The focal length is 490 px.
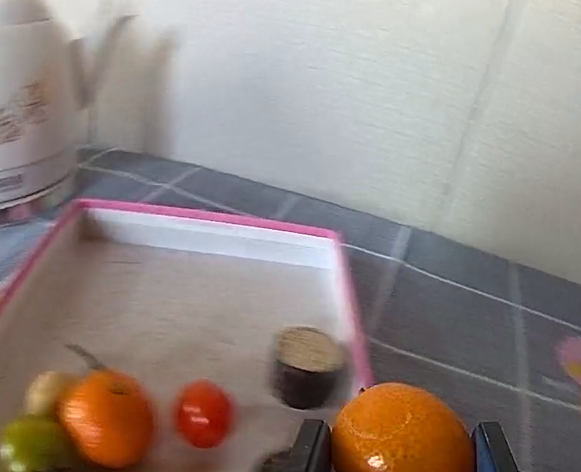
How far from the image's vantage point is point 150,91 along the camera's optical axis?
480mm

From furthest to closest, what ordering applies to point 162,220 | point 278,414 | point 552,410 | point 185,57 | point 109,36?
point 185,57 → point 109,36 → point 162,220 → point 552,410 → point 278,414

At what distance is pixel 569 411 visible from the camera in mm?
250

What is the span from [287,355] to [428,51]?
0.293 meters

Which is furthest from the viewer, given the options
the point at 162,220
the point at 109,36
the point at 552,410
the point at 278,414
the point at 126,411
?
the point at 109,36

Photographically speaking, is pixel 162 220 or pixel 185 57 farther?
pixel 185 57

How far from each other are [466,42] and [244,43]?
0.656 ft

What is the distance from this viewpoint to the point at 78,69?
362mm

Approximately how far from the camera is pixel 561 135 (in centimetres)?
37.4

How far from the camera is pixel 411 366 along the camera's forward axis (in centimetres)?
27.2

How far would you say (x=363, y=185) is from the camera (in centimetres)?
45.3

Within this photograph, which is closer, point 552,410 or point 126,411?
point 126,411

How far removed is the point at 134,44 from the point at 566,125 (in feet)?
1.398

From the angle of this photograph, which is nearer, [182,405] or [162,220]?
[182,405]

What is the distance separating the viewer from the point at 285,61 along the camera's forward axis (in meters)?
0.428

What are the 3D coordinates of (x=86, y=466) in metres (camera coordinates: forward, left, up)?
(0.177, 0.092, -0.092)

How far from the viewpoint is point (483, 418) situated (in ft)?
0.783

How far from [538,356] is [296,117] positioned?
296mm

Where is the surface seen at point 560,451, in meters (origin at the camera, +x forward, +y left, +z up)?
(0.220, -0.147, -0.119)

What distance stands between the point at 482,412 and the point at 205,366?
15.6 cm

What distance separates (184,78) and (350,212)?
215 millimetres

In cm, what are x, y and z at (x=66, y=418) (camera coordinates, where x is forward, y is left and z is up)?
(17.0, 9.3, -6.7)

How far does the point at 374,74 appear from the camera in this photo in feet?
1.341
